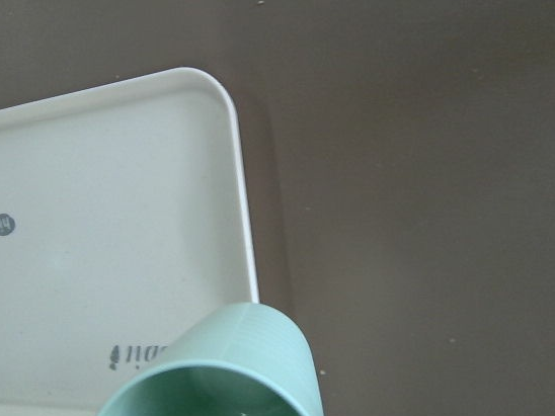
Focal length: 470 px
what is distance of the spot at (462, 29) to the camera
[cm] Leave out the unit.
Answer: 22.9
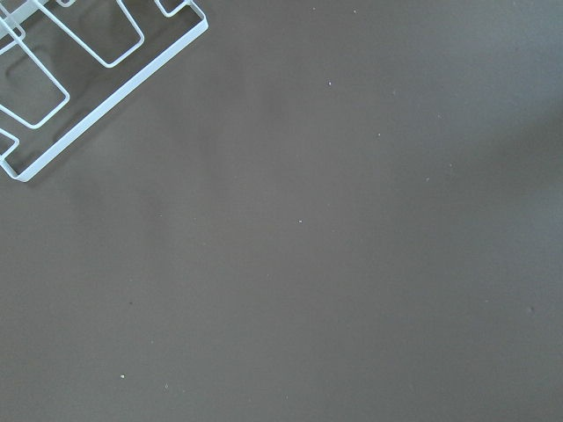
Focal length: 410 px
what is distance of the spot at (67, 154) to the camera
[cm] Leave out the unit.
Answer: 37.8
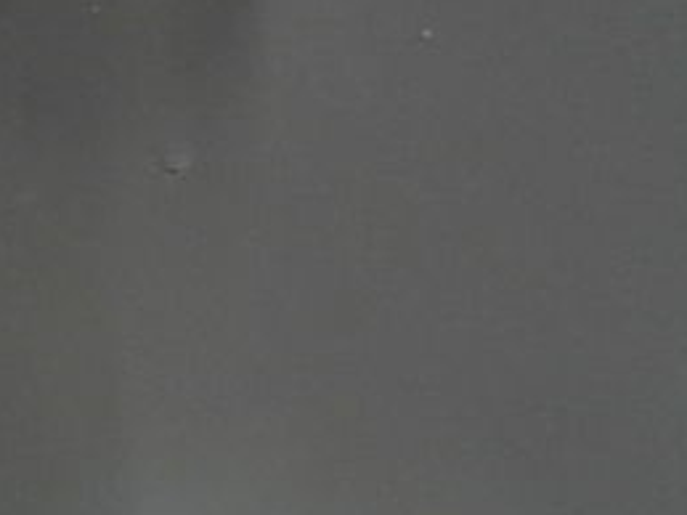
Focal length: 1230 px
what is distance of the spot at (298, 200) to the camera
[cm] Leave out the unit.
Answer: 25.0
